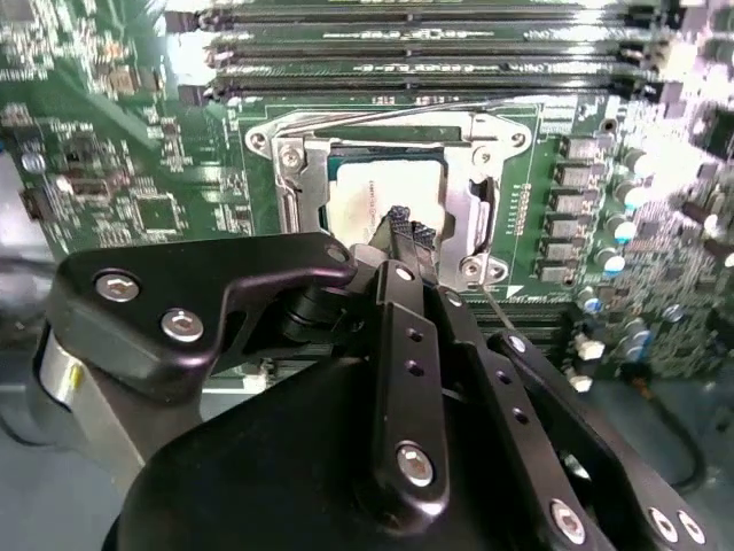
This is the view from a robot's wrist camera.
> What's the depth of the spot at [385, 115] in this frame? I need it in cm.
Roughly 15.8 centimetres.
> From this vantage point, how far off is the spot at [90, 512]? I need it in cm.
17.2 centimetres, roughly.
> Report the point-to-point distance between the spot at [668, 334] and the spot at [385, 115]. I need it in cm.
I get 16.4 centimetres.
